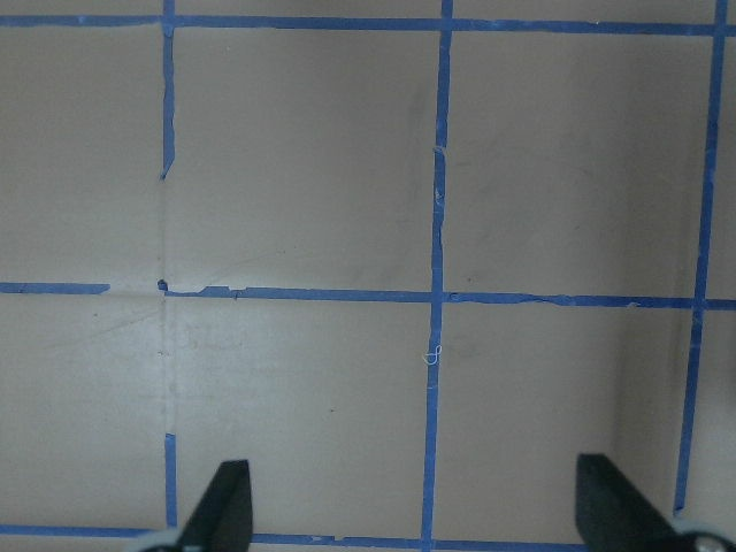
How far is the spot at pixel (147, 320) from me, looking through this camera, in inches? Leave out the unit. 19.6
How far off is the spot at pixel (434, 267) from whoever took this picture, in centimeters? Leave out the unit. 48.8
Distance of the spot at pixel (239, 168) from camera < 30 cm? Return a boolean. False
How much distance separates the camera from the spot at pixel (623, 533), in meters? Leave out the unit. 0.117
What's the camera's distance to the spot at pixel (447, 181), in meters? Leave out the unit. 0.480
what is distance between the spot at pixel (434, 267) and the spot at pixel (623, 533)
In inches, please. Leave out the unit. 14.8
